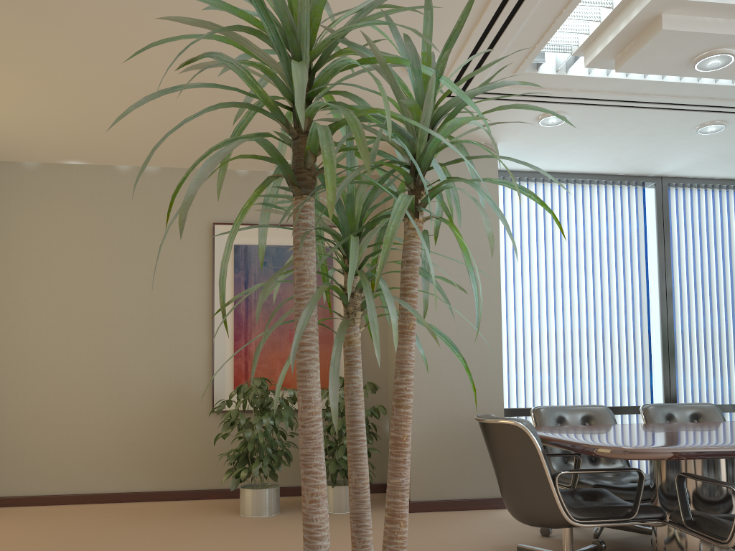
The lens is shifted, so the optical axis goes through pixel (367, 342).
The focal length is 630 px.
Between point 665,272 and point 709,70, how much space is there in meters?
2.83

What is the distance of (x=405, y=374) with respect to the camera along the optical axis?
4.16 feet

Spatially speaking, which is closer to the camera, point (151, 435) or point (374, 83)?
point (374, 83)

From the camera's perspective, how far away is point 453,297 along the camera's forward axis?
5200 millimetres

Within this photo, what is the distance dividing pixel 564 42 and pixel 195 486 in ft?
14.9

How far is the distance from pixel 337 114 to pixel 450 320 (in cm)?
379

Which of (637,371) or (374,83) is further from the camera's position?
(637,371)

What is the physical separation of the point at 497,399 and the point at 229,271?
268cm

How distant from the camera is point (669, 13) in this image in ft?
10.8

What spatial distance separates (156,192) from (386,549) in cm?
528

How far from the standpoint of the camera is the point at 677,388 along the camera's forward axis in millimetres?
6317

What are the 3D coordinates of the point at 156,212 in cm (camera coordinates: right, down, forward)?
(-194, -119, 580)

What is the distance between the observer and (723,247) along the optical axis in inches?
255

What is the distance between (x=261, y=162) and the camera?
5.75m

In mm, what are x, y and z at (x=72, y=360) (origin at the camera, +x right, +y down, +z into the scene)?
(-2615, 157, 5618)

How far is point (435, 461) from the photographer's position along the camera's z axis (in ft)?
16.7

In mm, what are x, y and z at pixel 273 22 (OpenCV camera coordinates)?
(-180, -610, 1205)

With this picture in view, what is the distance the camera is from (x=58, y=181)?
5694 millimetres

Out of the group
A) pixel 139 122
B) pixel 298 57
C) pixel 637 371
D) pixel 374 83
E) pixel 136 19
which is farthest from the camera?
pixel 637 371

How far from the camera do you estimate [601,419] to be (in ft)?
14.8

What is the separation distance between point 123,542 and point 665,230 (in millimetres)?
5544

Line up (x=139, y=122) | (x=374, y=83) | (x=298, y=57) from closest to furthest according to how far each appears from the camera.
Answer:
(x=298, y=57) → (x=374, y=83) → (x=139, y=122)
